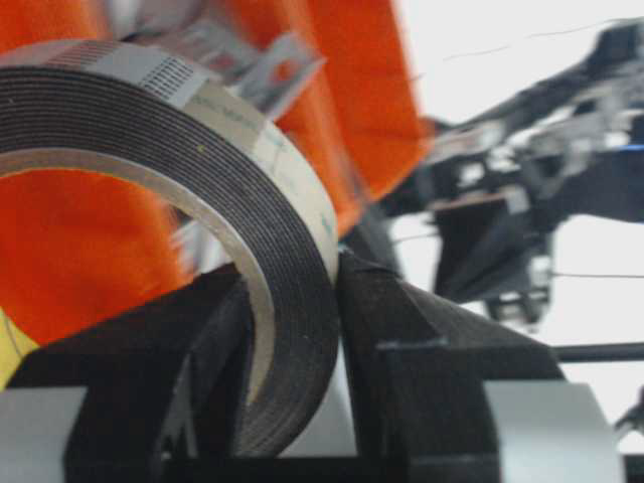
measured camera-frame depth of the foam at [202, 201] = 12.0 cm.
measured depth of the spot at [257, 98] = 25.1 cm.
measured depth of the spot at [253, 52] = 26.6 cm.
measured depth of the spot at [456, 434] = 7.3 cm.
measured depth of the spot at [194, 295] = 12.1 cm.
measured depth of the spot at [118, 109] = 11.0 cm.
